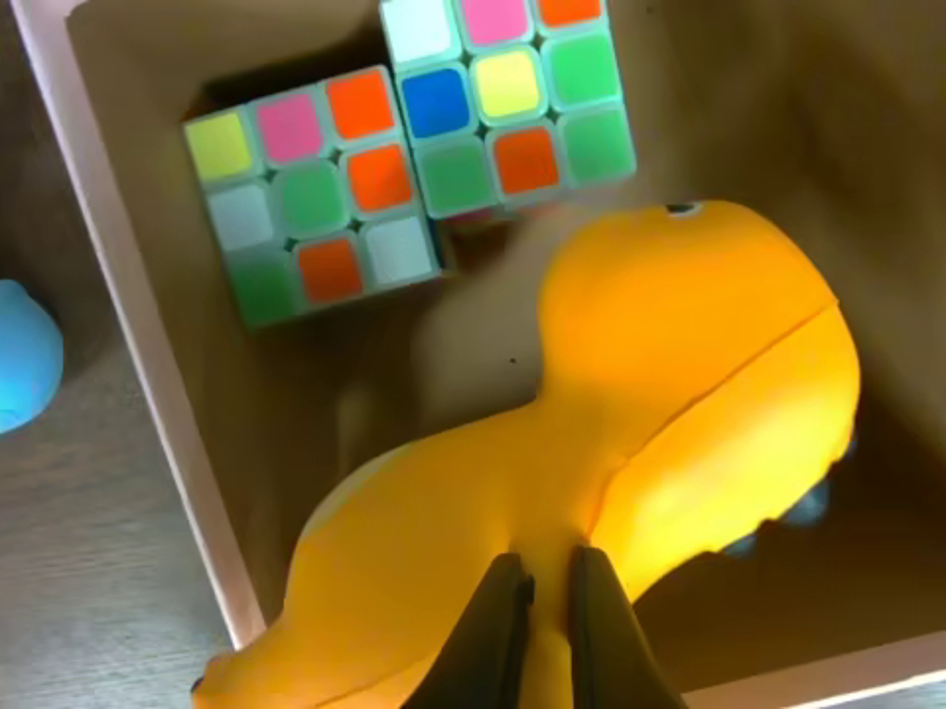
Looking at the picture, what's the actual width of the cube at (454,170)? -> 18 mm
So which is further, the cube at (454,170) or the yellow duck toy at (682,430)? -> the cube
